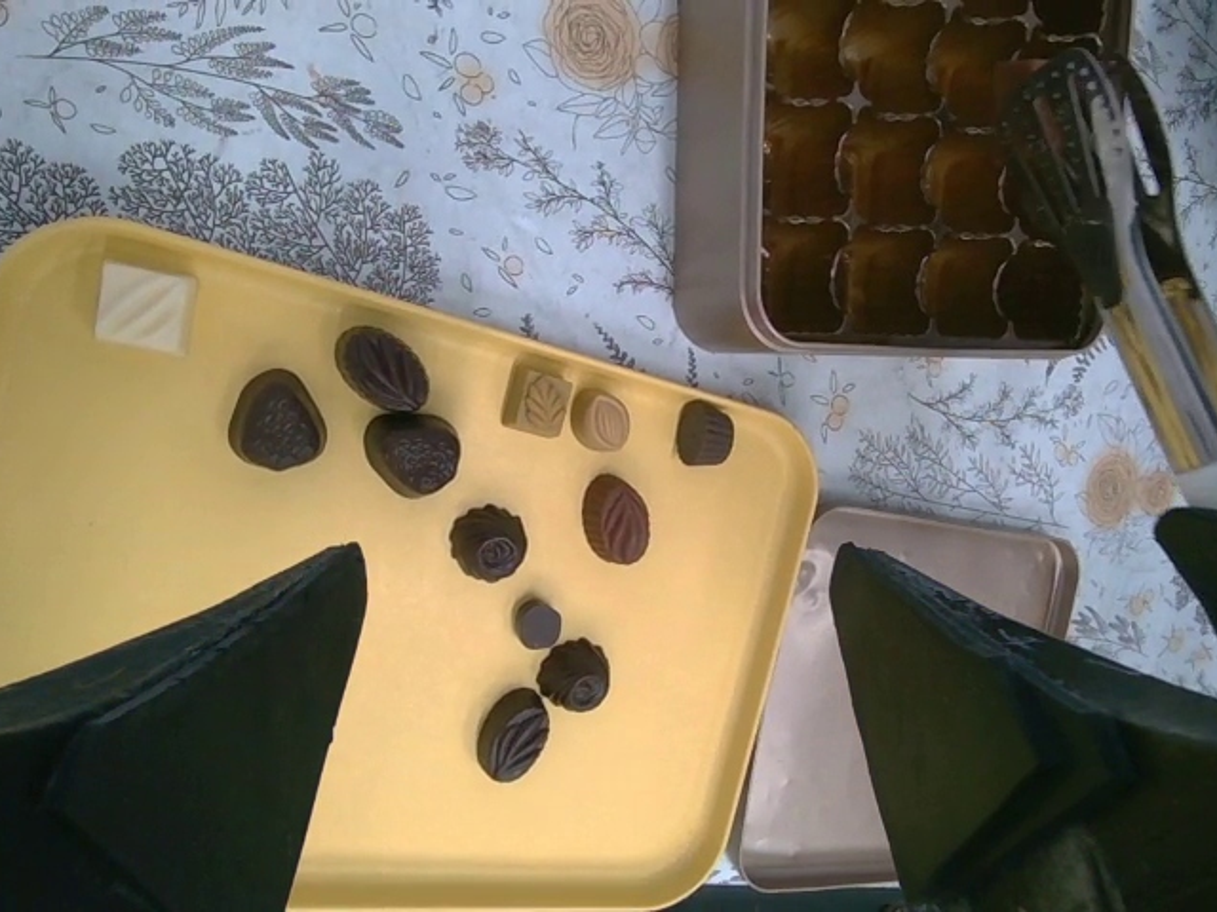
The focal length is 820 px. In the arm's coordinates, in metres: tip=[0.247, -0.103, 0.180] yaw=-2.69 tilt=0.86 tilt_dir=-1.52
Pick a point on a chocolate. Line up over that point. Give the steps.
Chocolate: pixel (411, 441)
Where the gripper would land: (433, 477)
Gap right in the picture ≈ -0.007 m
Gap up in the picture ≈ 0.012 m
Picture right, in the arm's axes = (cos(yaw), sin(yaw)) = (cos(-2.69), sin(-2.69)) = (-0.900, -0.436)
Picture up, in the arm's axes = (-sin(yaw), cos(yaw)) = (0.436, -0.900)
Move = gap right * picture right + gap up * picture up = -0.007 * (-0.900, -0.436) + 0.012 * (0.436, -0.900) = (0.012, -0.008) m
Target = tip + move = (0.247, -0.103) + (0.012, -0.008) = (0.259, -0.111) m
Distance to move = sqrt(0.012^2 + (-0.008)^2) = 0.014 m
Lined up to begin with (within 0.02 m)? 0.014 < 0.02, so yes
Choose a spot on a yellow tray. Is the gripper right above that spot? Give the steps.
Yellow tray: pixel (103, 517)
Where the gripper would land: (433, 477)
Gap right in the picture ≈ -0.104 m
Gap up in the picture ≈ -0.011 m
Picture right, in the arm's axes = (cos(yaw), sin(yaw)) = (cos(-2.69), sin(-2.69)) = (-0.900, -0.436)
Picture up, in the arm's axes = (-sin(yaw), cos(yaw)) = (0.436, -0.900)
Move = gap right * picture right + gap up * picture up = -0.104 * (-0.900, -0.436) + (-0.011) * (0.436, -0.900) = (0.089, 0.055) m
Target = tip + move = (0.247, -0.103) + (0.089, 0.055) = (0.336, -0.048) m
Distance to move = sqrt(0.089^2 + 0.055^2) = 0.105 m
Lined up (within 0.02 m)? 0.105 >= 0.02, so no
